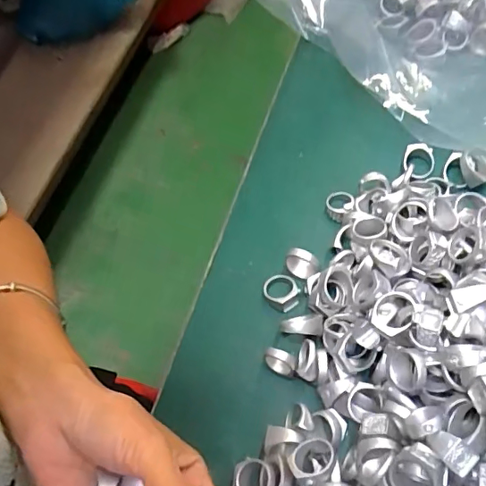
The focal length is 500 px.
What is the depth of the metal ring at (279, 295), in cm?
33.8
